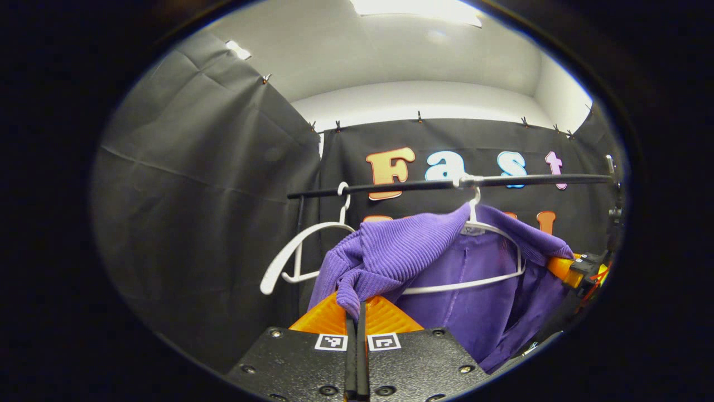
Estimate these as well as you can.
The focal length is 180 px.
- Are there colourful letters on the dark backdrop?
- Yes, there are colourful letters on it.
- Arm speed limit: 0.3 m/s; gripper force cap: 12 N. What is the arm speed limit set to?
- 0.3 m/s
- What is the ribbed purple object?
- It is a piece of clothing that looks like a corduroy shirt or jacket.
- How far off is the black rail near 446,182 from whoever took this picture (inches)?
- 10.3 inches
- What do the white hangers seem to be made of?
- They seem to be made of plastic.
